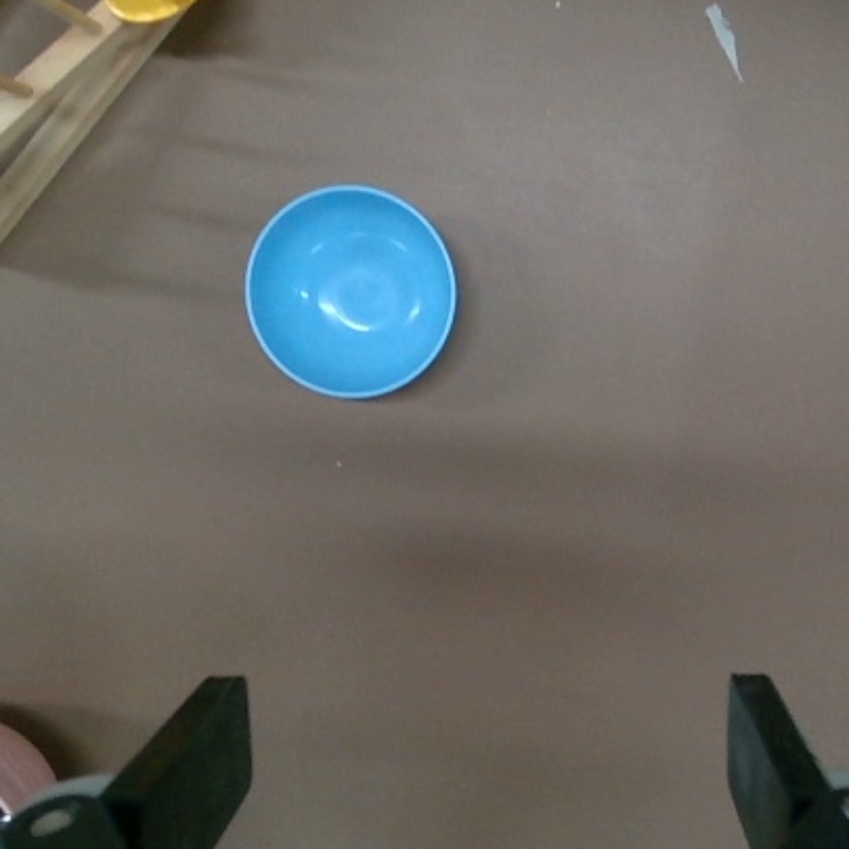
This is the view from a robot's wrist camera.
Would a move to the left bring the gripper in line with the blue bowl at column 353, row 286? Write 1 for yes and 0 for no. 1
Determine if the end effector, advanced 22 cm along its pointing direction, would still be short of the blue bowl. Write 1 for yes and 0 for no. 1
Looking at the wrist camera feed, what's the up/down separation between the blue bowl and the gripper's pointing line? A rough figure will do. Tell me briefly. Should be 9 cm up.
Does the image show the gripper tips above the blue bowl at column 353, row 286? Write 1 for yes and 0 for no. 0.
